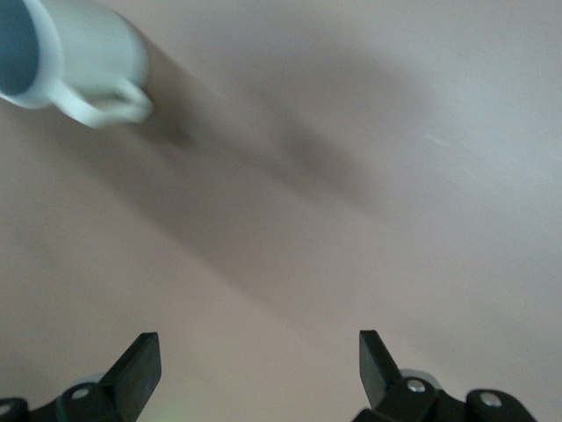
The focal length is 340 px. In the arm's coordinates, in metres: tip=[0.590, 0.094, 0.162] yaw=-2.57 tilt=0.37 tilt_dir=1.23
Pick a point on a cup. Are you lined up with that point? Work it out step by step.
Cup: at (73, 56)
Where the gripper would land: (322, 220)
Gap right in the picture ≈ -0.180 m
Gap up in the picture ≈ 0.137 m
Picture right, in the arm's axes = (cos(yaw), sin(yaw)) = (cos(-2.57), sin(-2.57)) = (-0.841, -0.541)
Picture up, in the arm's axes = (-sin(yaw), cos(yaw)) = (0.541, -0.841)
Move = gap right · picture right + gap up · picture up = -0.180 · (-0.841, -0.541) + 0.137 · (0.541, -0.841) = (0.225, -0.018) m
Target = tip + move = (0.590, 0.094) + (0.225, -0.018) = (0.815, 0.076) m
Distance to move = √(0.225² + (-0.018)²) = 0.226 m
Lined up (within 0.02 m)? 0.226 ≥ 0.02, so no
